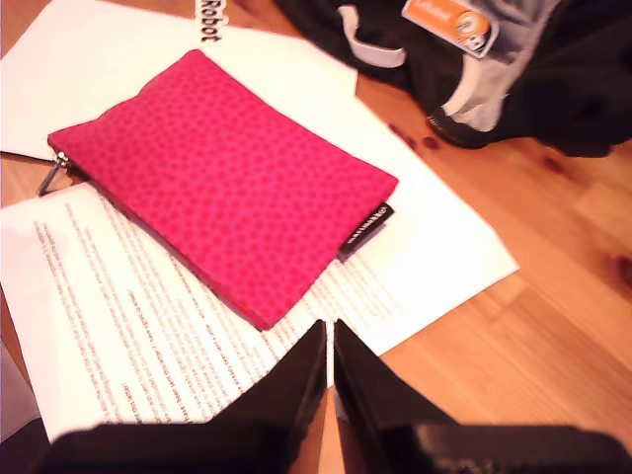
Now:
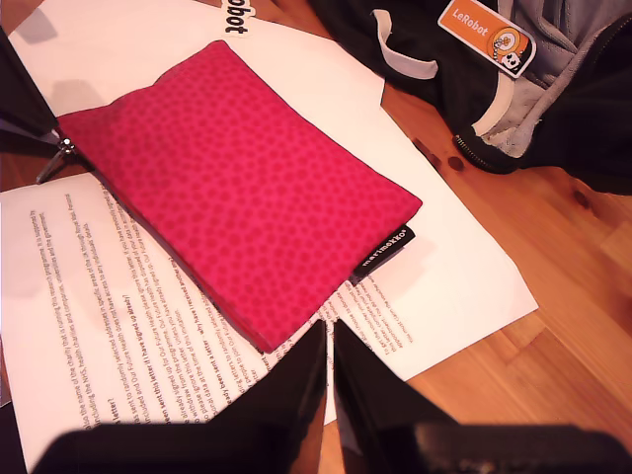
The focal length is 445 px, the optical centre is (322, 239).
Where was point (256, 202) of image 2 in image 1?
[242, 193]
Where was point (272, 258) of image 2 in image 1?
[261, 243]
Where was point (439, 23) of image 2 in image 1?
[403, 14]
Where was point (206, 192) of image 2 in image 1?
[195, 188]
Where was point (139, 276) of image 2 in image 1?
[140, 271]
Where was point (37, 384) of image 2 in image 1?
[54, 376]
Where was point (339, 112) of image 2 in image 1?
[315, 105]
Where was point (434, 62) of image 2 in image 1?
[401, 50]
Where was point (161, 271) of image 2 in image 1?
[160, 265]
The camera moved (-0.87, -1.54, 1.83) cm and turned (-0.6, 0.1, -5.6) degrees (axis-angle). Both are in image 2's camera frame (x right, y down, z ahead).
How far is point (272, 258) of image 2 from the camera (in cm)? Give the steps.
Same point in image 1: (261, 243)
Lens distortion: small
Without the rotation = (261, 243) rotated by (0.6, -0.1, 5.6) degrees = (260, 232)
Disparity in y = 232 - 258 = -26 px
Pixels from centre = 232 - 239 = -7 px
Depth = (focal length * move down - pixels from centre * move ahead) / disparity = (445 * (-1.54) - (-7) * 1.83) / (-26) = (-685.3 - (-12.81)) / (-26) = -672.49 / (-26) = 25.9 cm
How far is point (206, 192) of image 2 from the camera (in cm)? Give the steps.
Same point in image 1: (195, 188)
Lens distortion: small
Without the rotation = (195, 188) rotated by (0.6, -0.1, 5.6) degrees = (200, 171)
Disparity in y = 171 - 192 = -21 px
Pixels from centre = 171 - 239 = -68 px
Depth = (focal length * move down - pixels from centre * move ahead) / disparity = (445 * (-1.54) - (-68) * 1.83) / (-21) = (-685.3 - (-124.44)) / (-21) = -560.86 / (-21) = 26.7 cm
